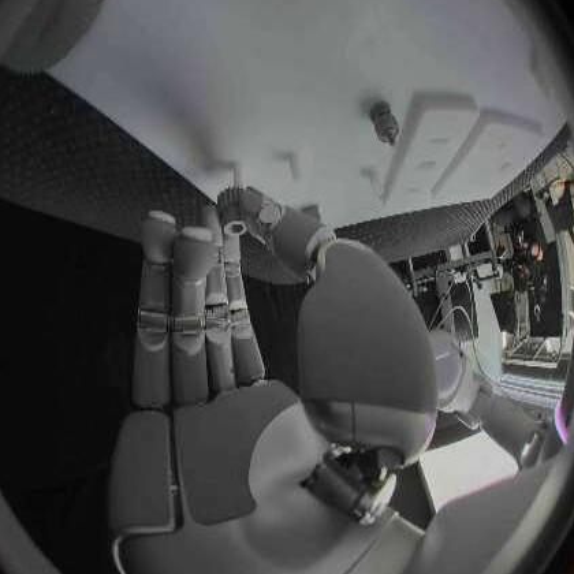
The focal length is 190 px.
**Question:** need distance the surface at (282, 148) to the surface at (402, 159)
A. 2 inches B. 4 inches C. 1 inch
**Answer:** B

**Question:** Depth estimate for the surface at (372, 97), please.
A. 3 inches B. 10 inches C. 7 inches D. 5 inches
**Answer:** A

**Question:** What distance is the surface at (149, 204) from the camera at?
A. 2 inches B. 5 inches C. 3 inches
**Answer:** B

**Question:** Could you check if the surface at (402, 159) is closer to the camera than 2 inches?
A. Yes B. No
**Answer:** B

